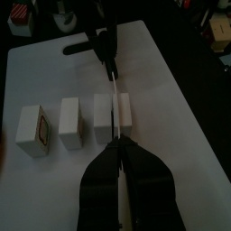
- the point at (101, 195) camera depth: 0.071 m.
